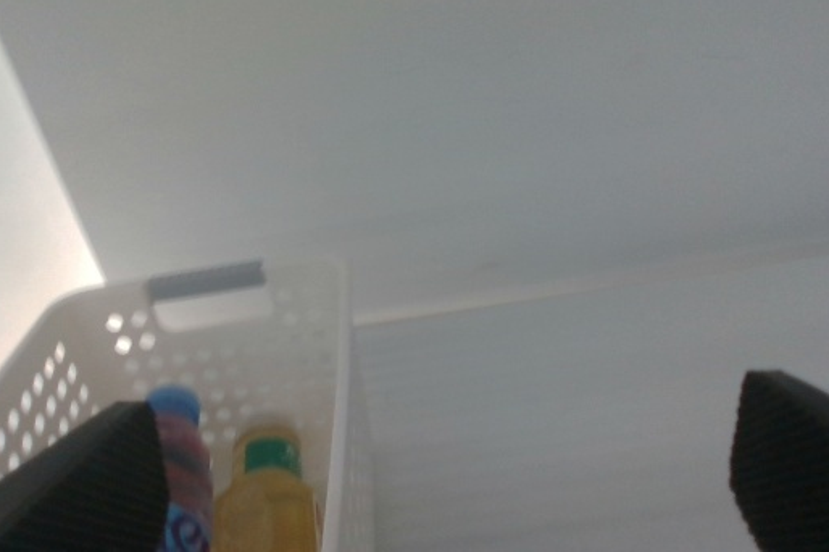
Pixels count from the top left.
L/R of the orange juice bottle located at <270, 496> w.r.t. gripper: Left.
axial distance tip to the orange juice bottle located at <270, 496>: 209 mm.
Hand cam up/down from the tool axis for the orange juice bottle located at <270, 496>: Down.
